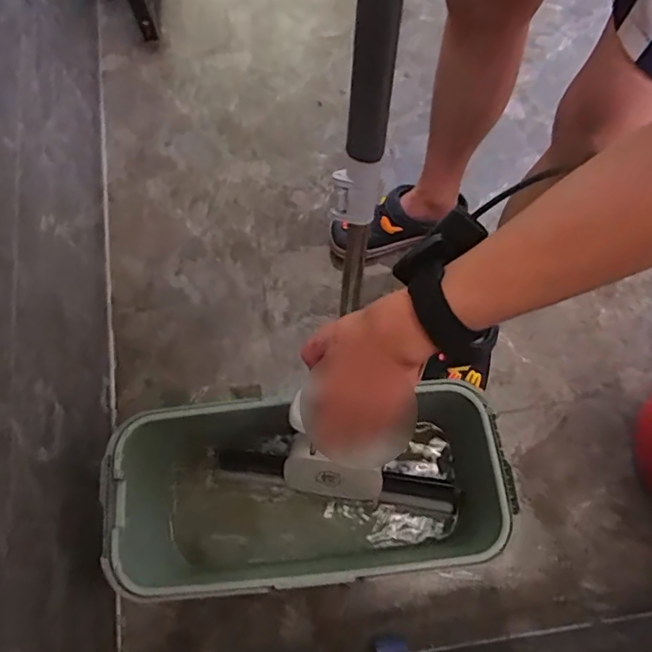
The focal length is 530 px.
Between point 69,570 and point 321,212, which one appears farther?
point 321,212

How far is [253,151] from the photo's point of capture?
115.0cm

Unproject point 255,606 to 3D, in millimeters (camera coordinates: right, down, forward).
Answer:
(-113, 451, 854)

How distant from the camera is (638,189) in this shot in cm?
25.2

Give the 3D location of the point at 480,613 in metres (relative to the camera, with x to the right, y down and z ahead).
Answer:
(0.236, 0.438, 0.810)

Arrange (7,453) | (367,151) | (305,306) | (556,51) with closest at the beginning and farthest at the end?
(367,151), (7,453), (305,306), (556,51)

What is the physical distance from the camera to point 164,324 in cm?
101.2

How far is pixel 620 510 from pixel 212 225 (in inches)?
34.99

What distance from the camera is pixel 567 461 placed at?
0.887 meters

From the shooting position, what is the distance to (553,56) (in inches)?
48.37

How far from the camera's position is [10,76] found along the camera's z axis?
79.7 centimetres

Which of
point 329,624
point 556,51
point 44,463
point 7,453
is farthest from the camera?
point 556,51

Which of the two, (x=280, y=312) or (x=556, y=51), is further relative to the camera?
(x=556, y=51)

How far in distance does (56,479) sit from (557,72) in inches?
50.87

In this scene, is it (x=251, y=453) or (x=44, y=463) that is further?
(x=251, y=453)

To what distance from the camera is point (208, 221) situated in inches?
42.44

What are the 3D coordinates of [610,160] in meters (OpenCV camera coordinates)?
(0.146, -0.085, 0.272)

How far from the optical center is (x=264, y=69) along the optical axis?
1225 millimetres

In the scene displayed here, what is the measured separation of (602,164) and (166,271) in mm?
903

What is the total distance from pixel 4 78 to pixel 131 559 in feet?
2.398

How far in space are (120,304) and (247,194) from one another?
0.339 meters

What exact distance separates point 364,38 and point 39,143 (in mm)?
686

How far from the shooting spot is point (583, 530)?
85.0 centimetres
